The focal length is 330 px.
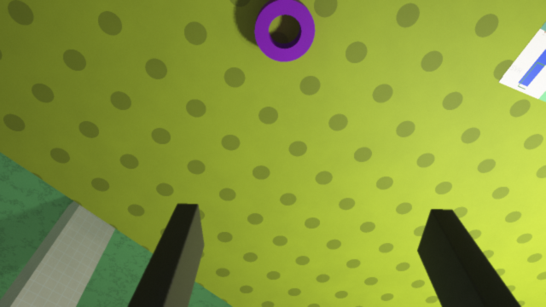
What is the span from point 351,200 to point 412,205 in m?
0.089

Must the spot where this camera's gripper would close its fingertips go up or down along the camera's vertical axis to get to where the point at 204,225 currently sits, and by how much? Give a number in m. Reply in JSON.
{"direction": "down", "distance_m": 0.083}

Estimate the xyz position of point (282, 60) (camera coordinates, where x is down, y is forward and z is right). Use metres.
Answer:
(-0.095, 0.337, 0.010)

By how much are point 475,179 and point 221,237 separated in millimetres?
369

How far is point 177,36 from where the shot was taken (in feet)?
1.115

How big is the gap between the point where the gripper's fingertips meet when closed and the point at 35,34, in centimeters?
37.3

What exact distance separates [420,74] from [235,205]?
28.6 centimetres

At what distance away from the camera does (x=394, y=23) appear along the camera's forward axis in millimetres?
338

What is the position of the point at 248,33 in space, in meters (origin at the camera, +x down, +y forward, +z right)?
(-0.123, 0.340, -0.025)

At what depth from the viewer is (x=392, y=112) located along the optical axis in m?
0.394

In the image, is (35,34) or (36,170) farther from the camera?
(36,170)

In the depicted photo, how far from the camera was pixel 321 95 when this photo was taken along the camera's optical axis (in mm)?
379

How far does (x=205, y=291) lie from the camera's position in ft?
6.519

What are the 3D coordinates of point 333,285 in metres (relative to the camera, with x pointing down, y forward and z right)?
(0.228, 0.574, 0.105)

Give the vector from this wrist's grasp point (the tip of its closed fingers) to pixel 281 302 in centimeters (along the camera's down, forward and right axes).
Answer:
(24.5, 49.7, 0.4)

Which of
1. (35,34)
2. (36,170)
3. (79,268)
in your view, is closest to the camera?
(35,34)

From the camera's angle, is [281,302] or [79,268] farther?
[79,268]

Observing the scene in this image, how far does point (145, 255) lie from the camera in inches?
70.91

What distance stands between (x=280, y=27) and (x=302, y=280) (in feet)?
1.356

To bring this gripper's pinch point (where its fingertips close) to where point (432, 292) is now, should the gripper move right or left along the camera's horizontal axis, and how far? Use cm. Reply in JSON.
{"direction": "right", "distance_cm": 27.3}

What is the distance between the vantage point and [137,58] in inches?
13.84

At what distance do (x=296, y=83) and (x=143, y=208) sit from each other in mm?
277

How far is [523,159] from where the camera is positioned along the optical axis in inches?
17.15

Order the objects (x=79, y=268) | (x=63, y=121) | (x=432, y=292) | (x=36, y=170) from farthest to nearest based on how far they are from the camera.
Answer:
1. (x=79, y=268)
2. (x=432, y=292)
3. (x=36, y=170)
4. (x=63, y=121)

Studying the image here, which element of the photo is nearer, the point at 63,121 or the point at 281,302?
the point at 63,121

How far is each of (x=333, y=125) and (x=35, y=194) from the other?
5.459ft

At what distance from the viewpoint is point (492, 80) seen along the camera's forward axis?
1.227ft
